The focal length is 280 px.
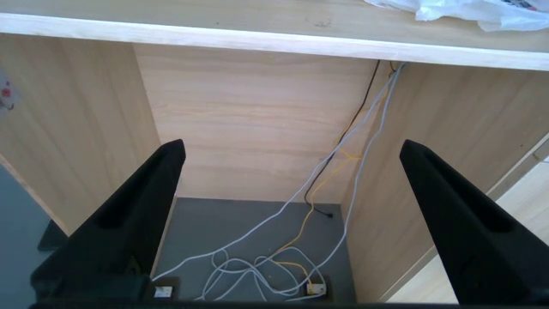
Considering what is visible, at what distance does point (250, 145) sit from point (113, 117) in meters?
0.464

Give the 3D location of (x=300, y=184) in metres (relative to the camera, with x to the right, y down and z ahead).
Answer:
(0.101, 0.102, 1.214)

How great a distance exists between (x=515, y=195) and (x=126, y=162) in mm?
867

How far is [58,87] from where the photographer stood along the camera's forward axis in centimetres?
53.6

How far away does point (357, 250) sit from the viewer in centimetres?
108.4

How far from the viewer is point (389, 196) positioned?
33.42 inches

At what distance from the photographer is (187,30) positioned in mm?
249

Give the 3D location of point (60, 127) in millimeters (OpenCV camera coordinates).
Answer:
(-411, -64, 546)

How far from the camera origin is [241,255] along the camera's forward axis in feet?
3.736

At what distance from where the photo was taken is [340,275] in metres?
1.114

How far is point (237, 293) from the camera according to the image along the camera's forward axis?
1.052 meters

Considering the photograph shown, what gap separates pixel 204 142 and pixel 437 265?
0.798m

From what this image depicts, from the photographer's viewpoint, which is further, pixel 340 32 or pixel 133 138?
pixel 133 138

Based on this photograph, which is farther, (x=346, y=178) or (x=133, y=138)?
(x=346, y=178)

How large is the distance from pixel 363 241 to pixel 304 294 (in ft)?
0.970

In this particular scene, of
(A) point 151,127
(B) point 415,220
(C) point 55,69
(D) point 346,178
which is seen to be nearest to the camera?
(C) point 55,69

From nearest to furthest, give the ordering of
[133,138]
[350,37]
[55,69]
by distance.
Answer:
[350,37] < [55,69] < [133,138]

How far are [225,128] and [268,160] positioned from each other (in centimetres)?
21.5

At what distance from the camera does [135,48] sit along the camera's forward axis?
0.804 m

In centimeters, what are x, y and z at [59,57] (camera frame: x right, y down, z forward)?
(-40.5, -19.2, 53.5)

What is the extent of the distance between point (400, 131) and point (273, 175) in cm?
53.6

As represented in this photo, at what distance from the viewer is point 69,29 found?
25.1 cm
